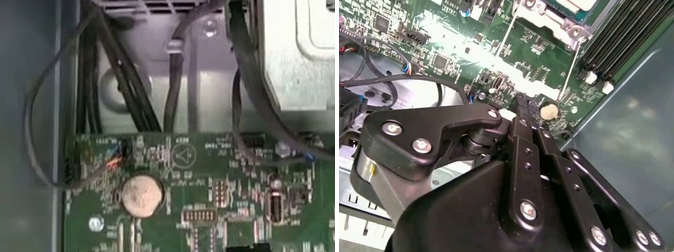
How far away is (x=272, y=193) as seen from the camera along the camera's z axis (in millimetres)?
212

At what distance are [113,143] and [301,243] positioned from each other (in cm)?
10.7

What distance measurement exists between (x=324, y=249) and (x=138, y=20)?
155 mm

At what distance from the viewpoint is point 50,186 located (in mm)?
209

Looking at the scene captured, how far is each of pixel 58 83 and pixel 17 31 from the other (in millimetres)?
46

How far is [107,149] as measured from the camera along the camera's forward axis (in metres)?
0.23

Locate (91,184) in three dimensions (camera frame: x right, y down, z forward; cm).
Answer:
(-3.7, 2.9, 23.7)

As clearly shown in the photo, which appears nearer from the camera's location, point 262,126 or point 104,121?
point 262,126

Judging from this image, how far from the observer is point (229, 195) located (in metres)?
0.23

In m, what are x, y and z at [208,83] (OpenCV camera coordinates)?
(0.022, -0.023, 0.243)

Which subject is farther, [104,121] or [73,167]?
[104,121]

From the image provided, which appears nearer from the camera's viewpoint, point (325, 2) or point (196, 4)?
point (325, 2)

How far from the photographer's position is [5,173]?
18.3 centimetres

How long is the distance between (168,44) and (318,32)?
112 mm

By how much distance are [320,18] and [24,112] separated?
0.415 ft

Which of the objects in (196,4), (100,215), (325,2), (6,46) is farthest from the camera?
(100,215)

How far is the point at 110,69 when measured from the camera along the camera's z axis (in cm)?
25.0

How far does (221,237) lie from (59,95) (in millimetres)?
108

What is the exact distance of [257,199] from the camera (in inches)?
8.91

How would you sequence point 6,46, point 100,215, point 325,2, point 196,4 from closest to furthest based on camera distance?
point 325,2, point 6,46, point 196,4, point 100,215

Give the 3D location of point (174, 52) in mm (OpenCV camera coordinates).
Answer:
(4, -40, 241)

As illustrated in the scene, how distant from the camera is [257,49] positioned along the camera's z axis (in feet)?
0.52

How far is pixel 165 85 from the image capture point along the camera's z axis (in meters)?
0.25
